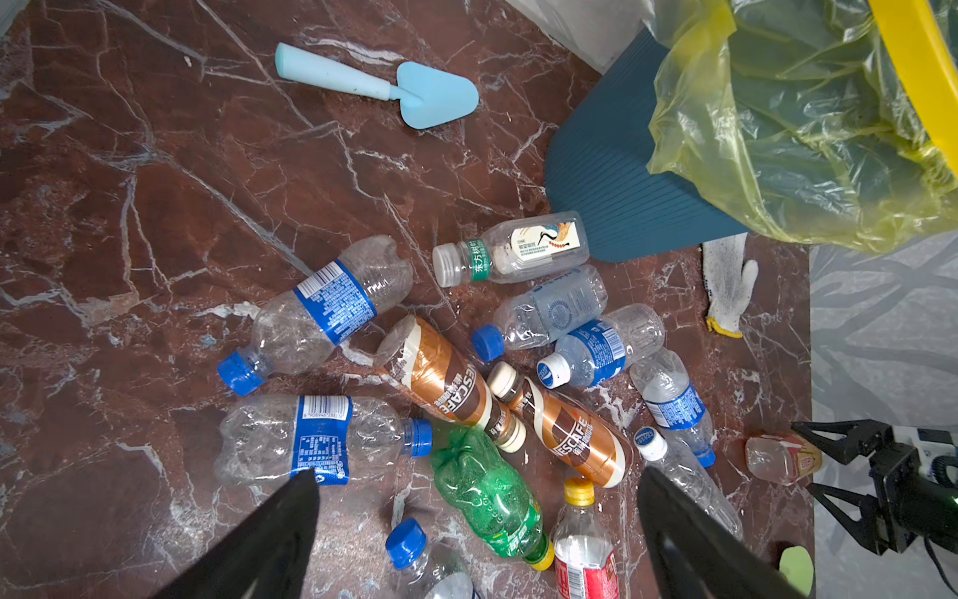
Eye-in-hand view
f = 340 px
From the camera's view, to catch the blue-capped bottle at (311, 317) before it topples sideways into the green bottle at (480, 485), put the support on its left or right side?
right
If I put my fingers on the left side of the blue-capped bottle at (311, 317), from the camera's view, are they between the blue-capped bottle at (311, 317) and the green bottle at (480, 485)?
no
